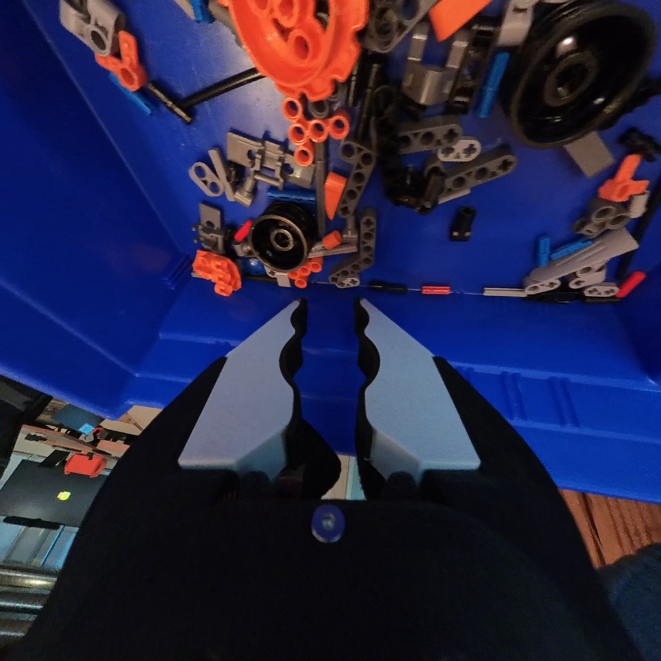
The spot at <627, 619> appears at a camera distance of 20.2 cm.
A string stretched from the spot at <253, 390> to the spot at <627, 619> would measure 32.9 cm.
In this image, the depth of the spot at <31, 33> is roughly 9.5 cm.
